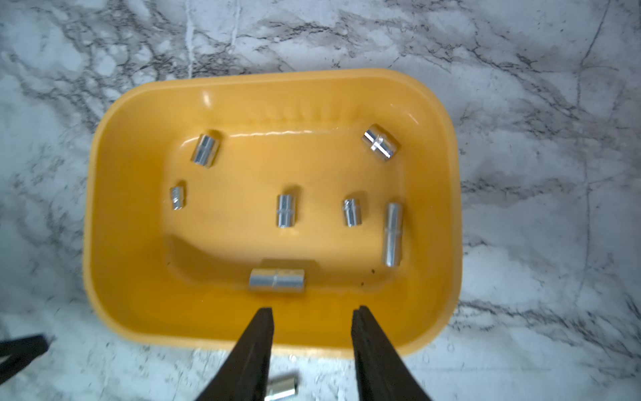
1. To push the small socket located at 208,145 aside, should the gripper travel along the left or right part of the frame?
left
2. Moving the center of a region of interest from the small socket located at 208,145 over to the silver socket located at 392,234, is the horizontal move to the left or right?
right
